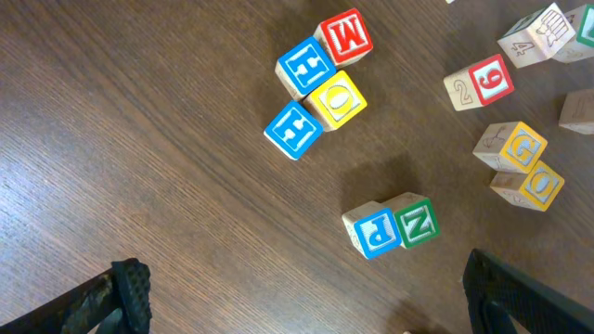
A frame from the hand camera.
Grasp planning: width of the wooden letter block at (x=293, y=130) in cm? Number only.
3.0

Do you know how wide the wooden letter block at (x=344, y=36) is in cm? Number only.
3.1

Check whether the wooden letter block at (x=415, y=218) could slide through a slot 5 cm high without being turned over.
yes

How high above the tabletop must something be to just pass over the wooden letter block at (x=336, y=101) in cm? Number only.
3.1

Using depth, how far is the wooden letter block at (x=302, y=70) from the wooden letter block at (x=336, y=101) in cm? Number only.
3.2

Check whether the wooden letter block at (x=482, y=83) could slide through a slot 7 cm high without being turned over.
yes

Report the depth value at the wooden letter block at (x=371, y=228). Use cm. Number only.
21.6

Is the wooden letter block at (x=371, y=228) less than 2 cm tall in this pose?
no

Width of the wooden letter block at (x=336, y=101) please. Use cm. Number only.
3.4

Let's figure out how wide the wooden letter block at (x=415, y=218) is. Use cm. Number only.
2.9

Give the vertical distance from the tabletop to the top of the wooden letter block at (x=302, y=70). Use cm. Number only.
3.1

